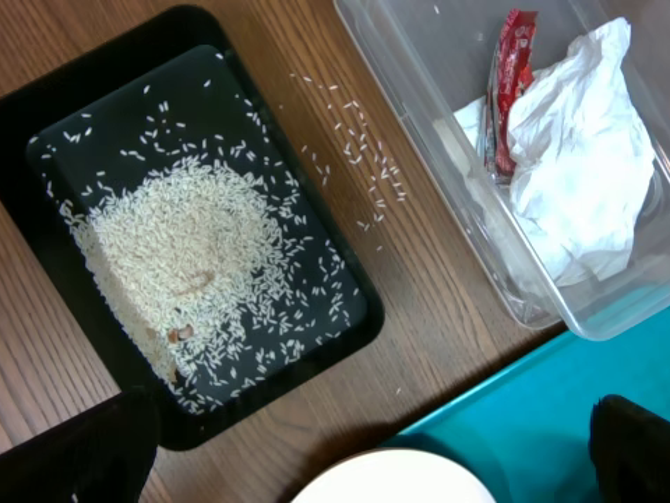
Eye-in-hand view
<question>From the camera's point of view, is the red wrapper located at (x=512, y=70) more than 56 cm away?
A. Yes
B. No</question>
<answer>B.</answer>
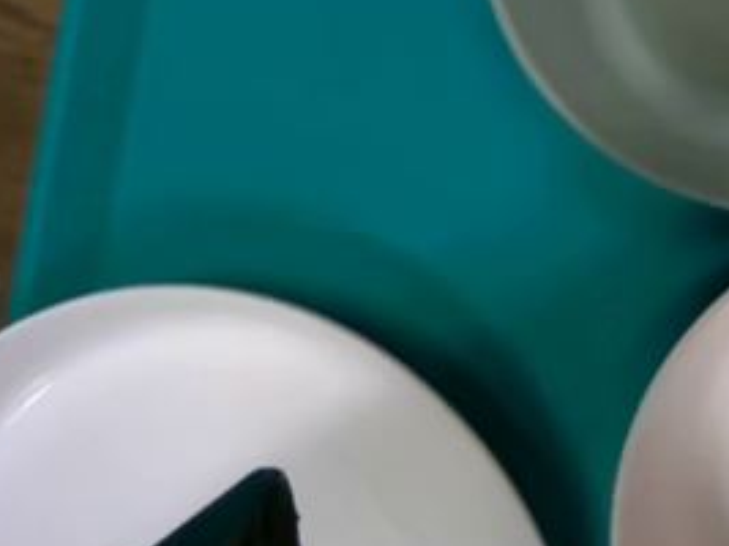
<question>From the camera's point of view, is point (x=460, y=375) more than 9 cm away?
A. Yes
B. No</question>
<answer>A.</answer>
